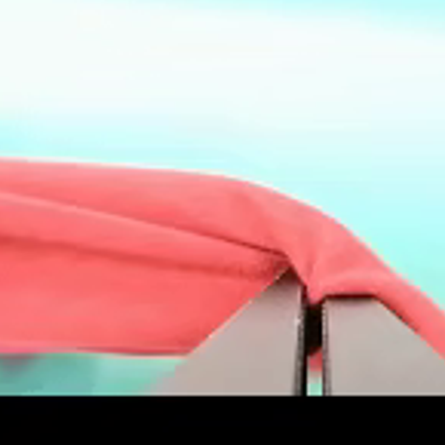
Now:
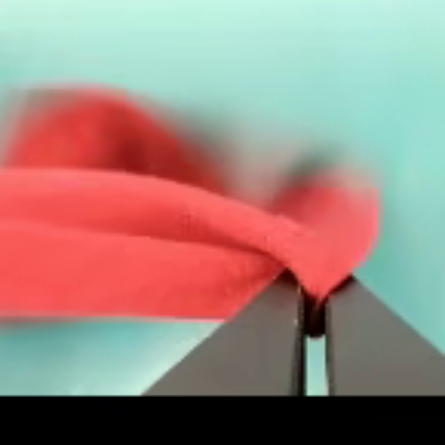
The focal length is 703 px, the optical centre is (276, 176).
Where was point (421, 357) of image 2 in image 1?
on the gripper
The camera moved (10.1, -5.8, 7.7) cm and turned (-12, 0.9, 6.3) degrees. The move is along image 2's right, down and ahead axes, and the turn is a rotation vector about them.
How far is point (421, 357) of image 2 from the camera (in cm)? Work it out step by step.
Same point in image 1: it moves with the camera, so can't triangulate
Depth by eye ≈ 11.9 cm
